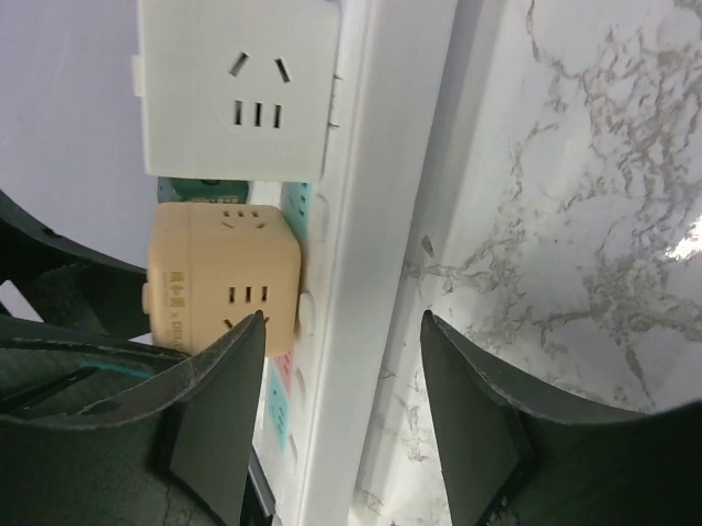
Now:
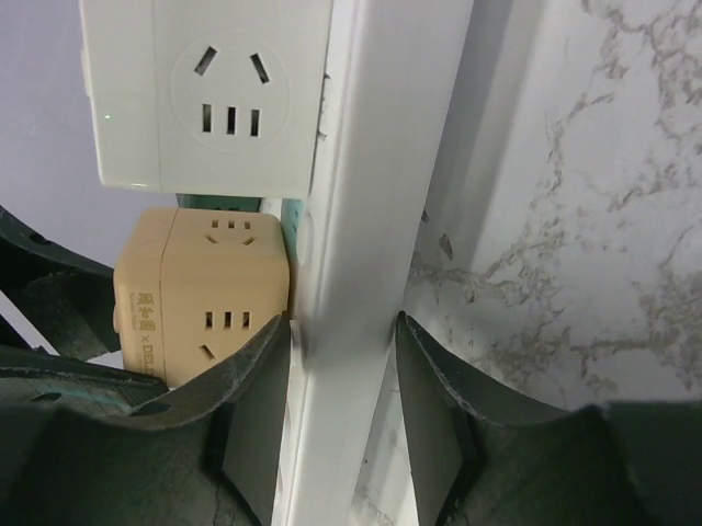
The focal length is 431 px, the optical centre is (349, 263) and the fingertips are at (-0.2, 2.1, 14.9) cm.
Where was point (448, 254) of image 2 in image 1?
[429, 252]
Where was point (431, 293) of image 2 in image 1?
[415, 286]
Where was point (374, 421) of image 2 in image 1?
[373, 408]
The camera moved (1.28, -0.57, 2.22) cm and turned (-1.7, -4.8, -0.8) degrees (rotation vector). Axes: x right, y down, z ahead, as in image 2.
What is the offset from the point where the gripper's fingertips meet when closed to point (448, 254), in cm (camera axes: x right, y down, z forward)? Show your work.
Same point in image 1: (429, 252)
Lens distortion: small
With the camera's turn undone = (429, 252) rotated by (1.7, 4.8, 0.8) degrees = (467, 240)
Disparity in x = 467 - 448 = 19 px
Pixels from centre = 467 - 349 = 118 px
Depth = (focal length * move right - pixels from centre * move ahead) / disparity = (431 * 1.28 - 118 * 2.22) / 19 = (551.68 - 261.96) / 19 = 289.72 / 19 = 15.2 cm
Right of the camera = (x - centre x) * depth / focal length = (448 - 349) * 15.2 / 431 = 3.5 cm
Down from the camera = (y - centre y) * depth / focal length = (254 - 263) * 15.2 / 431 = -0.3 cm
Offset = (right, down, depth) - fingertips = (3.5, -0.3, 15.2) - (-0.2, 2.1, 14.9) = (3.7, -2.4, 0.3) cm
Would the fingertips close on that exact spot? no
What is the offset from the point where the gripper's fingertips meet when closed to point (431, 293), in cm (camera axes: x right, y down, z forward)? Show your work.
Same point in image 1: (415, 286)
Lens distortion: small
With the camera's turn undone = (415, 286) rotated by (1.7, 4.8, 0.8) degrees = (452, 275)
Disparity in x = 452 - 431 = 21 px
Pixels from centre = 452 - 349 = 103 px
Depth = (focal length * move right - pixels from centre * move ahead) / disparity = (431 * 1.28 - 103 * 2.22) / 21 = (551.68 - 228.66) / 21 = 323.02 / 21 = 15.4 cm
Right of the camera = (x - centre x) * depth / focal length = (431 - 349) * 15.4 / 431 = 2.9 cm
Down from the camera = (y - centre y) * depth / focal length = (293 - 263) * 15.4 / 431 = 1.1 cm
Offset = (right, down, depth) - fingertips = (2.9, 1.1, 15.4) - (-0.2, 2.1, 14.9) = (3.1, -1.0, 0.5) cm
Would the fingertips close on that exact spot? maybe
